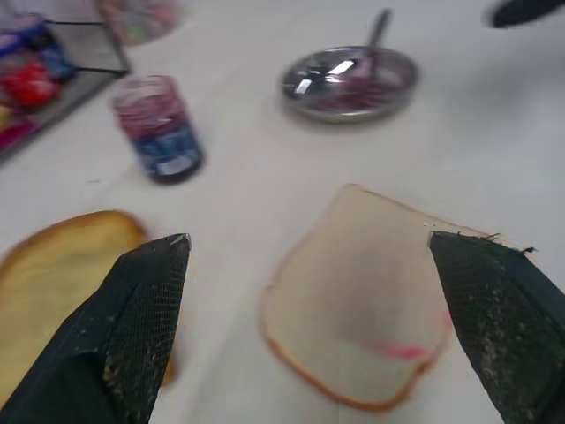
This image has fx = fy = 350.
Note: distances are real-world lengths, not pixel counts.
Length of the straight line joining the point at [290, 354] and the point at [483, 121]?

roughly 264 millimeters

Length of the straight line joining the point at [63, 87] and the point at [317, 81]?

roughly 365 millimeters

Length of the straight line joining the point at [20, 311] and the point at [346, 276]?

roughly 198 millimeters

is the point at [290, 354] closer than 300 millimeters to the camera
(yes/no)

yes

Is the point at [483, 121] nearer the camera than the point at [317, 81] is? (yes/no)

yes

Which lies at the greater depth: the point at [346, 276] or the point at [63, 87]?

the point at [63, 87]

